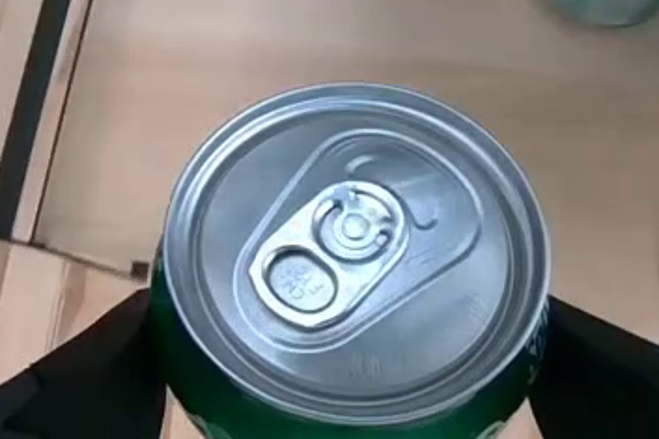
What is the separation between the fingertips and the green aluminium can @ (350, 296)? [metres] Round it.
about 0.03 metres
